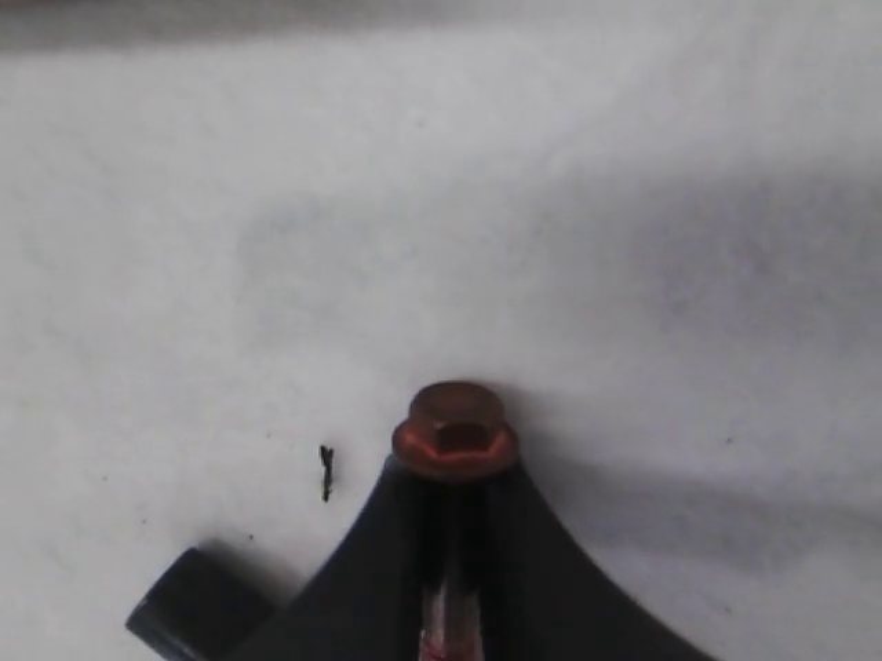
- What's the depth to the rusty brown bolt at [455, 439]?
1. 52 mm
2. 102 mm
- 2.
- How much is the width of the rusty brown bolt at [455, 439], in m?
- 0.019 m.
